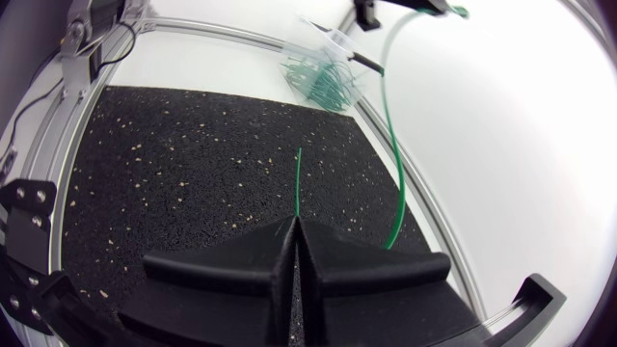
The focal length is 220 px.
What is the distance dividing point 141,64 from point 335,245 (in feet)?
1.683

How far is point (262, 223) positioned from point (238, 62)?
45.2cm

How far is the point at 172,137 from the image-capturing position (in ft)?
0.887

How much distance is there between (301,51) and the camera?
1.650 ft

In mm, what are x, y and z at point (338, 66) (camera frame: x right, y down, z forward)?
(100, -244, 515)

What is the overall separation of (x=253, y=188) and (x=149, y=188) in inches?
5.28

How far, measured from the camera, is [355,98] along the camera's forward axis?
0.542m

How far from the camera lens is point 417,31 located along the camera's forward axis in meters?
0.509

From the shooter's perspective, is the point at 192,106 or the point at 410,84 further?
the point at 410,84

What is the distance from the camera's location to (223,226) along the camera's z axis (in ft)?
0.754

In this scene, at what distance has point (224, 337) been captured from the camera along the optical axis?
28 millimetres

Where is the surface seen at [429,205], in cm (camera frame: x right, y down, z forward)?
(32.5, 10.8, 47.2)

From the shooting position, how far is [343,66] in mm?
514

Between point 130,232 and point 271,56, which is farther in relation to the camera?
point 271,56

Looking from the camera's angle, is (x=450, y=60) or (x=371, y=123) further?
(x=371, y=123)

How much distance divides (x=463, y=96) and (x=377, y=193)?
349 millimetres

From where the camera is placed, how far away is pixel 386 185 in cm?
44.7

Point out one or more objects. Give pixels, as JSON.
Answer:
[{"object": "clear bin", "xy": [336, 43]}]
